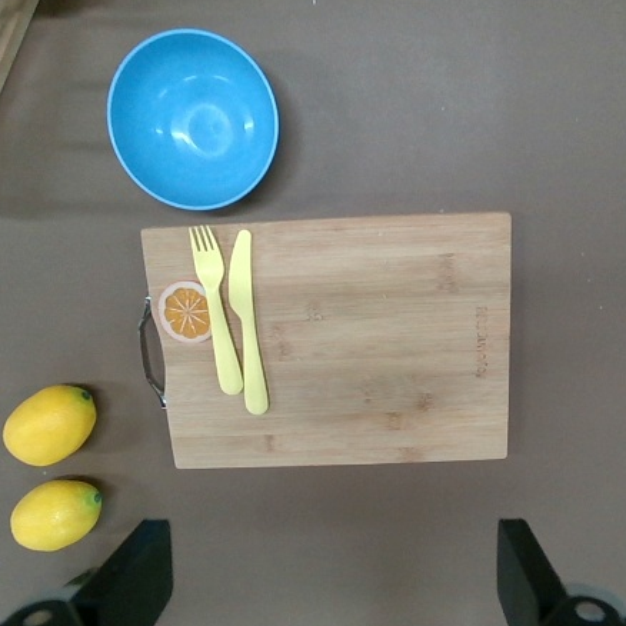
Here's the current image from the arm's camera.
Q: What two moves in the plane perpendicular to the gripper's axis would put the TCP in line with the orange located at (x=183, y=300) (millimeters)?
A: left 161 millimeters; up 51 millimeters
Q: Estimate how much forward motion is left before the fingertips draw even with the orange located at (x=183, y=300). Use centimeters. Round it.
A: 35 centimeters
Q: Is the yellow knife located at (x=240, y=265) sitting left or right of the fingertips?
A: left
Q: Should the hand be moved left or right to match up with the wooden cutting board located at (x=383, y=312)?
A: right
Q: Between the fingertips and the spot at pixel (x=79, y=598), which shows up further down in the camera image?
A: the spot at pixel (x=79, y=598)
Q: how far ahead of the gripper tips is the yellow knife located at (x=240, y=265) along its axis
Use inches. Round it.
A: 13 inches
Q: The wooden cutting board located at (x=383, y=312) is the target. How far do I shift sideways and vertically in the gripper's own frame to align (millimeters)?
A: right 22 millimeters; up 41 millimeters
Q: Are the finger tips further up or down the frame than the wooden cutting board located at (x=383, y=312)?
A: down
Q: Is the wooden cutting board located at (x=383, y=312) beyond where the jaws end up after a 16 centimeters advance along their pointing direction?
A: yes
